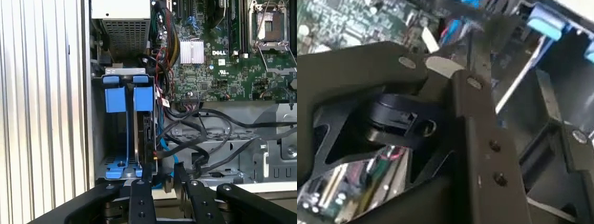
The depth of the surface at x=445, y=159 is 10.1 cm.
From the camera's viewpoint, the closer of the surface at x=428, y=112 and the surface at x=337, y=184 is the surface at x=428, y=112.
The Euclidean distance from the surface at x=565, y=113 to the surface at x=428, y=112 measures 16.6 cm.
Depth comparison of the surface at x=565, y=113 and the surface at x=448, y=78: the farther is the surface at x=565, y=113.
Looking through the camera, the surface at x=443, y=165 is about 10.0 cm away.
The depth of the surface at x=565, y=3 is 16.7 cm.
